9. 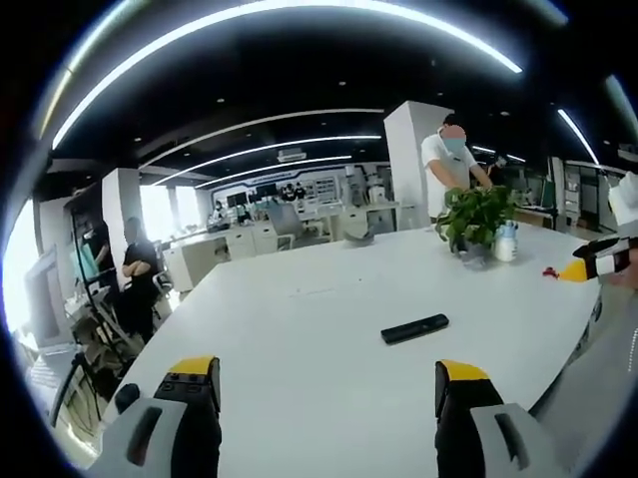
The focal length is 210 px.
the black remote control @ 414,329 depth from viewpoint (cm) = 36.6
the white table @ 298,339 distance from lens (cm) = 41.8
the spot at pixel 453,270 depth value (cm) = 59.9
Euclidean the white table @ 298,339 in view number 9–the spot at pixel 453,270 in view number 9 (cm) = 54.5
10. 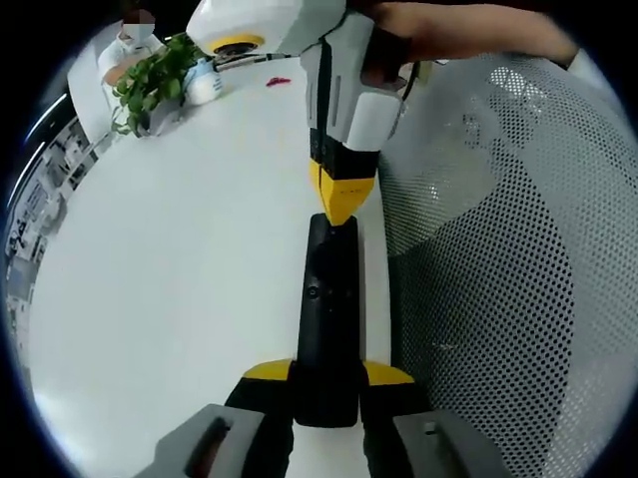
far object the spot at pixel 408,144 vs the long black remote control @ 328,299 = spot at pixel 408,144
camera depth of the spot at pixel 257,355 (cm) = 12.4
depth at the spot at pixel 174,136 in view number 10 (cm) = 35.1
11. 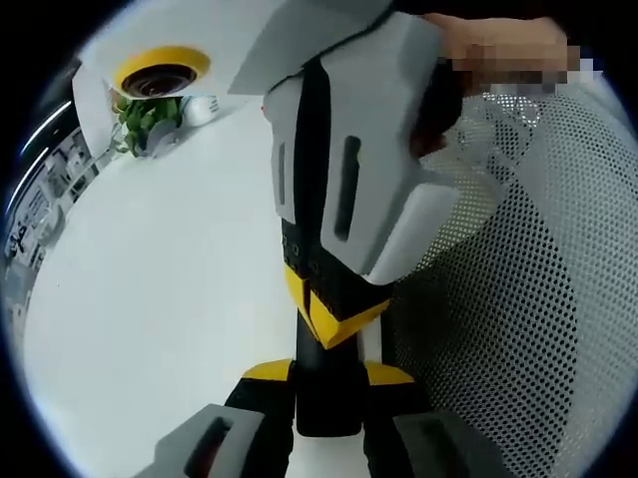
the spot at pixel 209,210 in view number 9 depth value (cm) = 594.2
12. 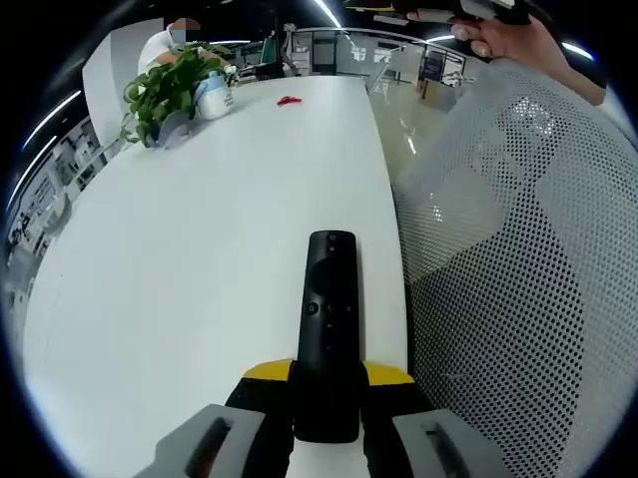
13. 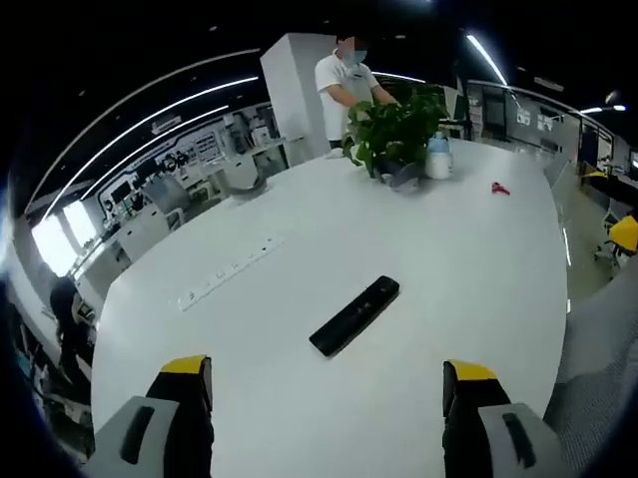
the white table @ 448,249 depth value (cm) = 33.6
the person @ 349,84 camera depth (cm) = 114.6
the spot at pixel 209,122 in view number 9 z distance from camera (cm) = 273.3
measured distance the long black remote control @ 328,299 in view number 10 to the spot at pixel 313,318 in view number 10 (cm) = 1.4
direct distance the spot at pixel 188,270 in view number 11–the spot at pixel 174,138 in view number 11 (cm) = 47.4
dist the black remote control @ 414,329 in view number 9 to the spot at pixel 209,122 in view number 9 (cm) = 376.0
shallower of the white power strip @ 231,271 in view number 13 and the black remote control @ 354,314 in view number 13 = black remote control
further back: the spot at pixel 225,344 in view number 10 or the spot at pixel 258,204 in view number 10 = spot at pixel 258,204 in view number 10
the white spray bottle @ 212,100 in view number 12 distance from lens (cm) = 44.6
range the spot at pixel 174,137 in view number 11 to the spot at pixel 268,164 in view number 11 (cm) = 38.7
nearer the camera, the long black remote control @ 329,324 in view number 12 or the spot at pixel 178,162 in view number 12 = long black remote control @ 329,324 in view number 12
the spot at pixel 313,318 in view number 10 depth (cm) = 11.2
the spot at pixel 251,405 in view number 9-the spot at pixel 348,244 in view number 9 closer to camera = spot at pixel 251,405 in view number 9
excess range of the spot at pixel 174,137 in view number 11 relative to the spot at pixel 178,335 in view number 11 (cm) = 28.9
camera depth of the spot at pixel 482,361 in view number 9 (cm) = 23.2
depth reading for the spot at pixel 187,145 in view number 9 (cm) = 315.3
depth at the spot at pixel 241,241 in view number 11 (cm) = 19.0
